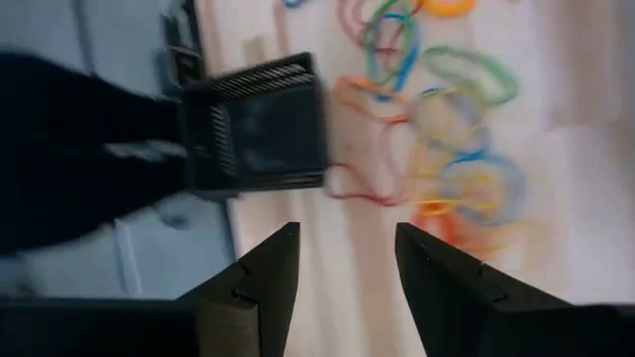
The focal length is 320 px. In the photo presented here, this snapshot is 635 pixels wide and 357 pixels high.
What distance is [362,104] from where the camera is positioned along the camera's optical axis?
30.5 cm

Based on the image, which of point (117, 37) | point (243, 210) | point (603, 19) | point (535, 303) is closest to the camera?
point (535, 303)

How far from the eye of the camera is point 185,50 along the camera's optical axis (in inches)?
13.65

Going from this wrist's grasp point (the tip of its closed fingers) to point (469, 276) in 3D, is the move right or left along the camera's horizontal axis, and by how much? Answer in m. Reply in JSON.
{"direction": "right", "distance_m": 0.022}

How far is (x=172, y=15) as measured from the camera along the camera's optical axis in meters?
0.366

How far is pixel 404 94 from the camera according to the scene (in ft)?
0.946

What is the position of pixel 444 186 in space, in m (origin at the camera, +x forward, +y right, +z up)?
(0.283, 0.112, -0.005)

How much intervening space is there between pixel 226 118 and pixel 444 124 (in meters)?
0.232

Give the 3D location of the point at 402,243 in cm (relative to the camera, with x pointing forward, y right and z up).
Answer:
(9.8, 2.6, -1.9)

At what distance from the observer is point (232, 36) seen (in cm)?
35.6

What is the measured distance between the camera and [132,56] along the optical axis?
161.1 cm

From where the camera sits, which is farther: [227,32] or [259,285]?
[227,32]

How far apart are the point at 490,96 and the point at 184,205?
5.016 feet

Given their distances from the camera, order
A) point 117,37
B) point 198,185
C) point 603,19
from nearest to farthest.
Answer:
point 603,19, point 198,185, point 117,37

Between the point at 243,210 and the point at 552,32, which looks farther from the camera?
the point at 243,210

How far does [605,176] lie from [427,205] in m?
0.129

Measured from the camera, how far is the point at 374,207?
0.311m

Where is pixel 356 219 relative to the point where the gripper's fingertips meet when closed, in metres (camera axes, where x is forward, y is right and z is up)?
(0.211, 0.028, -0.020)

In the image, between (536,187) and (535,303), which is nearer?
(535,303)

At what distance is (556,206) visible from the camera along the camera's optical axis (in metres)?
0.251

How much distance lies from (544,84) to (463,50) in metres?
0.066

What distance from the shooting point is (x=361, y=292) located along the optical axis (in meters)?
0.326

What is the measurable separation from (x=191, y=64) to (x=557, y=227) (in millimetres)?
379

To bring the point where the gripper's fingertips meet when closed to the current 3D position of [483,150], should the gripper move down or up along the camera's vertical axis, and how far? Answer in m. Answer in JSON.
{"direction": "up", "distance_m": 0.044}

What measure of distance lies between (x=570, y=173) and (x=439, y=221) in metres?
0.104

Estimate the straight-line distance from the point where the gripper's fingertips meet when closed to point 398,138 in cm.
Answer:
20.4

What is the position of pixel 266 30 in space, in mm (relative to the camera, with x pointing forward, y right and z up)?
(338, -54, 158)
